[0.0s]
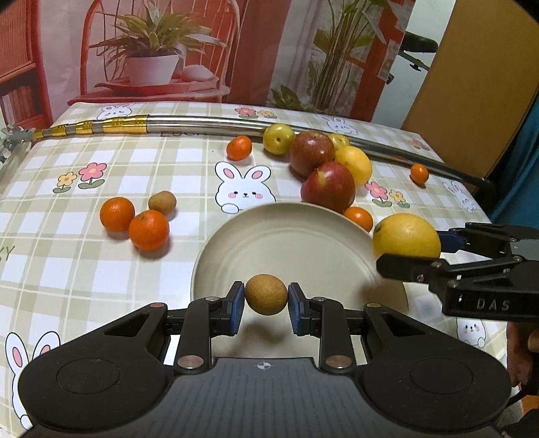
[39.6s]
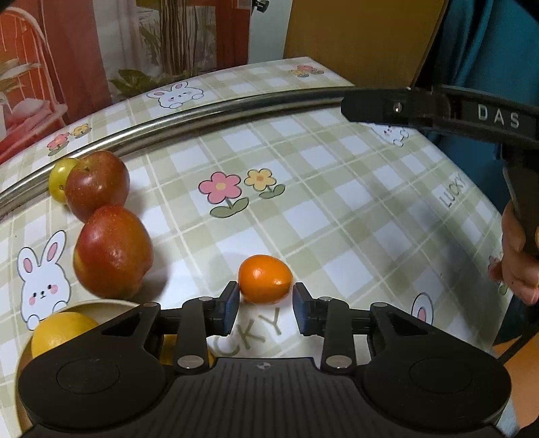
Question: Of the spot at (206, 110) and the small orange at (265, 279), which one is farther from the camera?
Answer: Comparing how far the small orange at (265, 279) and the spot at (206, 110) are from the camera, the farther is the spot at (206, 110).

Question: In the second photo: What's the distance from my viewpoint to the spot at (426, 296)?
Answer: The distance from the camera to the spot at (426, 296) is 20.0 cm.

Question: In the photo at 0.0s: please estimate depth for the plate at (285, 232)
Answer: Looking through the camera, the plate at (285, 232) is about 26.3 cm away.

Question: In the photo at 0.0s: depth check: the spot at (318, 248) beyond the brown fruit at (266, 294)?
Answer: yep

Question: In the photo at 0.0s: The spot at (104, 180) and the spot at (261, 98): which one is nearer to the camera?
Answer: Of the spot at (261, 98) and the spot at (104, 180), the one nearer the lens is the spot at (104, 180).

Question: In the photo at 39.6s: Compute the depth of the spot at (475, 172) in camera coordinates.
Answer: The spot at (475, 172) has a depth from the camera of 33.4 cm.

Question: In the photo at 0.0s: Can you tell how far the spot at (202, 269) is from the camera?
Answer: The camera is separated from the spot at (202, 269) by 19.9 cm.

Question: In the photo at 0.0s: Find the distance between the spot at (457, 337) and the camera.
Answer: The camera sees the spot at (457, 337) at a depth of 21.8 cm.

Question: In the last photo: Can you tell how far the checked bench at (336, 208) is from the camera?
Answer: The image puts the checked bench at (336, 208) at a depth of 24.2 cm.

